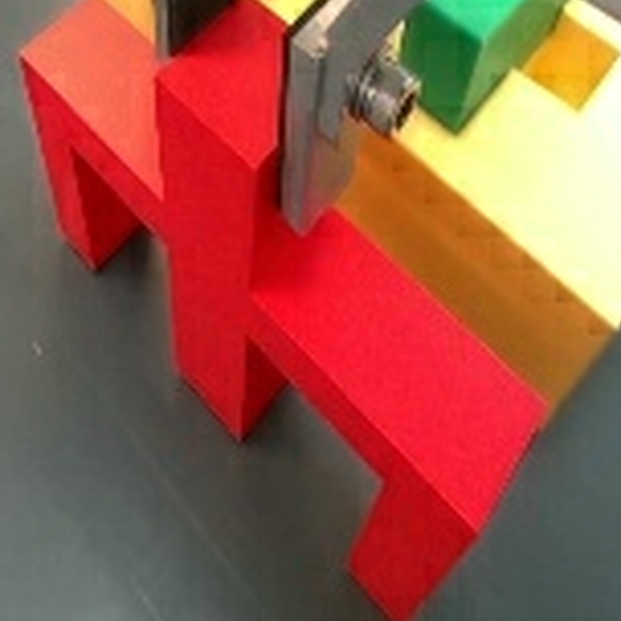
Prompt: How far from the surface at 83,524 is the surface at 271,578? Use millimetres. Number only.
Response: 59

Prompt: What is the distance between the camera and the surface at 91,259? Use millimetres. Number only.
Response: 224

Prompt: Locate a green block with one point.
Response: 471,26

